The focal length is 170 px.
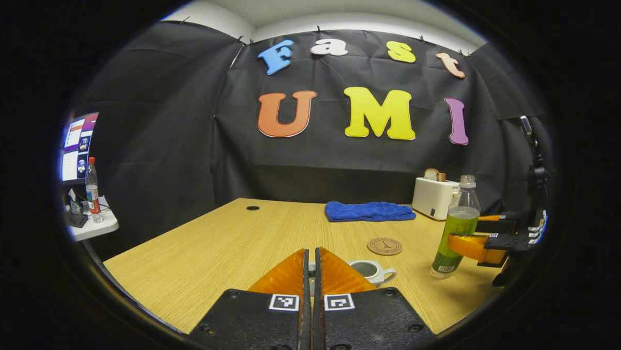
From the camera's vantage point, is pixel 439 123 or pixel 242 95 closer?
pixel 439 123

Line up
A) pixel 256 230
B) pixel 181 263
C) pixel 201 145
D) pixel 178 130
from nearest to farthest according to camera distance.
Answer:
1. pixel 181 263
2. pixel 256 230
3. pixel 178 130
4. pixel 201 145

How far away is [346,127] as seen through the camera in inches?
29.79

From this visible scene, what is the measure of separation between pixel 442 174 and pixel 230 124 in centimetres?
106.9

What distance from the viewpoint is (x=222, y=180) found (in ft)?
2.77

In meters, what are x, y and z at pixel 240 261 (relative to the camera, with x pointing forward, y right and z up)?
(0.267, -0.141, -0.193)

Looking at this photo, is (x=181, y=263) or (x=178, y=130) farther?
(x=178, y=130)

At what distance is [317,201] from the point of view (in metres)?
0.78

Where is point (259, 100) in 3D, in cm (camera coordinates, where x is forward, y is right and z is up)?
(84.8, -29.6, 49.5)

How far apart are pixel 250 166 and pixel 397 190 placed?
0.74m

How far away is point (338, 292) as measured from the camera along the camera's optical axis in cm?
7.2

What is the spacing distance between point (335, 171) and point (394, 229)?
39.7 cm

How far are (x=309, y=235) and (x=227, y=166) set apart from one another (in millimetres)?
674

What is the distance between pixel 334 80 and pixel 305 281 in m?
0.97

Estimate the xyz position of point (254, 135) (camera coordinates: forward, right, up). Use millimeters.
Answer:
(822, -297, 236)

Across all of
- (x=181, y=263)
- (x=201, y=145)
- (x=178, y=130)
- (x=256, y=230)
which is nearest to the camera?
(x=181, y=263)

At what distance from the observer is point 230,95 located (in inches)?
32.68

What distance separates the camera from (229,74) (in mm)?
839

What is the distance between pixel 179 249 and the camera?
0.25 meters

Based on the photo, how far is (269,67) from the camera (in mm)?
855

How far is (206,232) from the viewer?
0.37 metres

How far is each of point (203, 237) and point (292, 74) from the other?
1020 mm
